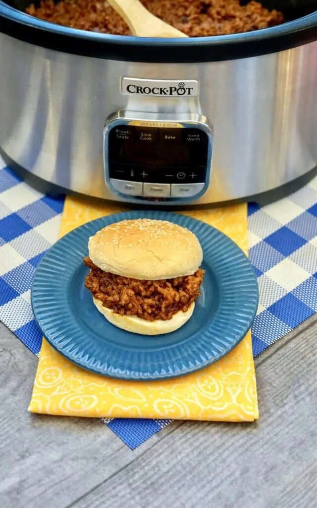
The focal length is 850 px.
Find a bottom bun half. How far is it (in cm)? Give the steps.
Pixel: (144, 324)
Endpoints: (102, 315), (184, 324)
Size in the image = √((184 - 102)² + (324 - 315)²) = 82 px
Real size ≈ 7.5 cm
Depth = focal length · real size / size in the image = 850 · 7.5 / 82 = 77.7 cm
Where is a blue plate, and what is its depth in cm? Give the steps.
Pixel: (134, 349)
Endpoints: (33, 310), (256, 305)
Size in the image = √((256 - 33)² + (310 - 305)²) = 223 px
Real size ≈ 21.0 cm
Depth = focal length · real size / size in the image = 850 · 21.0 / 223 = 80.0 cm
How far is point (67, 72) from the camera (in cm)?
82.1
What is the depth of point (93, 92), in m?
0.83
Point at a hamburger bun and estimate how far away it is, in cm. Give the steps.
Pixel: (146, 249)
Endpoints: (88, 246), (202, 253)
Size in the image = √((202 - 88)² + (253 - 246)²) = 114 px
Real size ≈ 10.6 cm
Depth = focal length · real size / size in the image = 850 · 10.6 / 114 = 79.0 cm
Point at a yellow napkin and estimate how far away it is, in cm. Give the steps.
Pixel: (152, 396)
Endpoints: (30, 410), (249, 333)
Size in the image = √((249 - 30)² + (410 - 333)²) = 232 px
Real size ≈ 20.8 cm
Depth = focal length · real size / size in the image = 850 · 20.8 / 232 = 76.2 cm
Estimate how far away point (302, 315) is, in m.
0.85
